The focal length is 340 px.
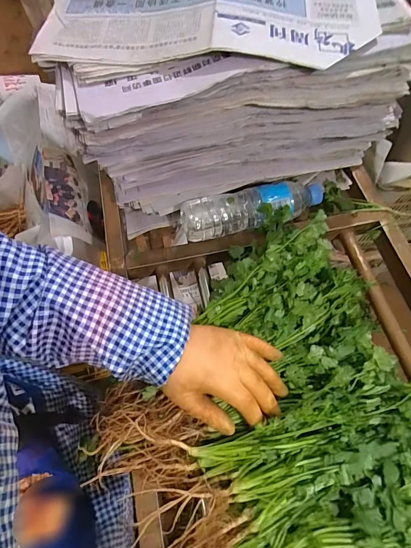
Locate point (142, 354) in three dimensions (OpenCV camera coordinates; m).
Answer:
(-0.064, 0.081, 0.343)

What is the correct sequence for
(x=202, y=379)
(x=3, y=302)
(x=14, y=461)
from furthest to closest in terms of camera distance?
1. (x=202, y=379)
2. (x=3, y=302)
3. (x=14, y=461)

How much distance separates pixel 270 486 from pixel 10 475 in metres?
0.25

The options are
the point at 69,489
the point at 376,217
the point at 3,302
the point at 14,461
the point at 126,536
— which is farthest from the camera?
the point at 126,536

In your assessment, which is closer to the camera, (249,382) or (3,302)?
(3,302)

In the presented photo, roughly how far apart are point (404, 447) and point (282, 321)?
18.4 centimetres

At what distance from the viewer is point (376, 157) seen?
707 millimetres

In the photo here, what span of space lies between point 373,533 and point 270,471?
4.10 inches

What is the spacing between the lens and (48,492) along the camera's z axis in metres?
0.37

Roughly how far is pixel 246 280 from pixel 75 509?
13.03 inches

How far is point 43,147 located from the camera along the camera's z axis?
60.0 centimetres

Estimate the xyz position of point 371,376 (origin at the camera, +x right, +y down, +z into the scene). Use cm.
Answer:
(17.5, 10.8, 36.6)

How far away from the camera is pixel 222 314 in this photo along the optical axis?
423 millimetres

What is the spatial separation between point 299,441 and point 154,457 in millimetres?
160

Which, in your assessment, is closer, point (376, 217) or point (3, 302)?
point (3, 302)

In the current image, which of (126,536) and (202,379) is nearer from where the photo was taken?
(202,379)

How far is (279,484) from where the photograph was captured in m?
0.36

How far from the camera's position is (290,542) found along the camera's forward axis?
35.0 cm

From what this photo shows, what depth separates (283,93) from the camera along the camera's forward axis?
0.39m

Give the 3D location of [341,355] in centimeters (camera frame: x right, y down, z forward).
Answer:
(15.3, 9.1, 39.1)

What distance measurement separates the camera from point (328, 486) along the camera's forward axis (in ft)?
1.19

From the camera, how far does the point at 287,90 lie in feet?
1.27

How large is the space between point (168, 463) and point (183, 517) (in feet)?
0.17
